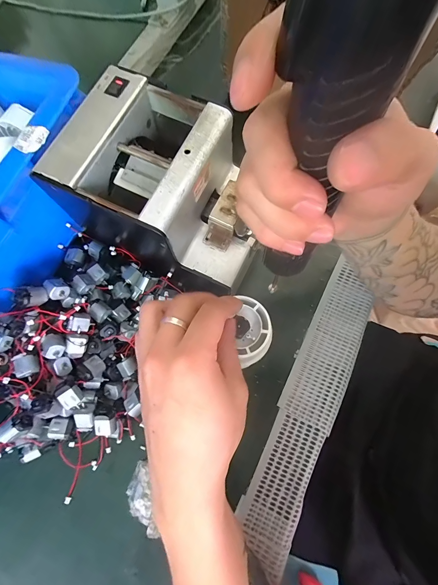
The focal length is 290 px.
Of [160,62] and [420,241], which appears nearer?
[420,241]

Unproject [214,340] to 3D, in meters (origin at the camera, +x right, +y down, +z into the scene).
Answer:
(-0.003, 0.031, 0.187)

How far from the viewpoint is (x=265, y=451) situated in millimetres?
301

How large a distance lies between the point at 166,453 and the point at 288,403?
17.3cm

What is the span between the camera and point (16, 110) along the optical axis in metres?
0.285

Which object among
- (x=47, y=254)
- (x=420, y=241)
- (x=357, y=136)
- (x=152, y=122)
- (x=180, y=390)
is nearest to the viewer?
(x=357, y=136)

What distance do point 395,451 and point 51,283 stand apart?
407mm

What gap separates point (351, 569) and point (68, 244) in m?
0.512

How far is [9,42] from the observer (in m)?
0.959

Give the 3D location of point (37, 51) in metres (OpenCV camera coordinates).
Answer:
(-0.622, -0.826, 0.997)

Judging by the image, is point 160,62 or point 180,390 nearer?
point 180,390

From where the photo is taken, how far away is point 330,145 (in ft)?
0.395

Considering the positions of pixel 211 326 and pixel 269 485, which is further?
pixel 269 485

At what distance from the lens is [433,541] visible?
0.847 ft

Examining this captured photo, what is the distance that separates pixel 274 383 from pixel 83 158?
281 mm

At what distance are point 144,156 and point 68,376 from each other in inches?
8.72

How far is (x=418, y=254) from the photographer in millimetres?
237

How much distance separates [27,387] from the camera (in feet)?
0.862

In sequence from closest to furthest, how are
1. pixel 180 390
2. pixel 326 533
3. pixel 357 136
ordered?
pixel 357 136, pixel 180 390, pixel 326 533

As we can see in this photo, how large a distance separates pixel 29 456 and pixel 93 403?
0.083 m

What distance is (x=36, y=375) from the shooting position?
0.279m

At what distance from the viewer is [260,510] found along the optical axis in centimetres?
28.4

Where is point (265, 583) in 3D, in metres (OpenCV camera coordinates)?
(0.033, 0.210, 0.209)
